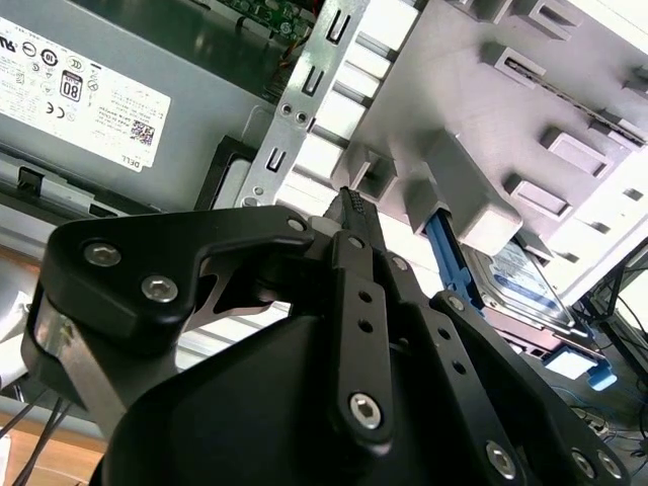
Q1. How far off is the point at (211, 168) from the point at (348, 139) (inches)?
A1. Around 7 in, point to point.

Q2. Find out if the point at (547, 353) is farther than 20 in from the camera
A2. no

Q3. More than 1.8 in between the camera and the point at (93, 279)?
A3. yes

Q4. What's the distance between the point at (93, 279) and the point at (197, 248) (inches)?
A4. About 1 in.

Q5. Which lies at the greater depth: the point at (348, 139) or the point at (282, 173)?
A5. The point at (348, 139) is farther.

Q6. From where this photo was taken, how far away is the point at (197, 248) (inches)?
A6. The point at (197, 248) sits about 3 in away.

